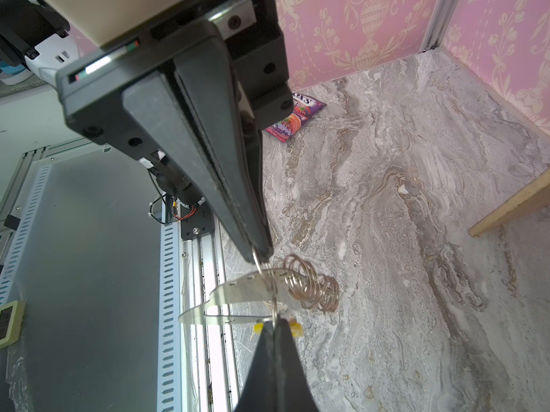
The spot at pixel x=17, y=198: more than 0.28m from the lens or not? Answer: yes
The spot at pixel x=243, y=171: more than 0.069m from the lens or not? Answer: yes
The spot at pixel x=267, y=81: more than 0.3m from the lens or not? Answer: no
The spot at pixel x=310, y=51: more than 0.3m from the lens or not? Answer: yes
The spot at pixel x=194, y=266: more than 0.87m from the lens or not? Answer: no
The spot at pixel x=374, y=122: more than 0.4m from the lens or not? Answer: yes
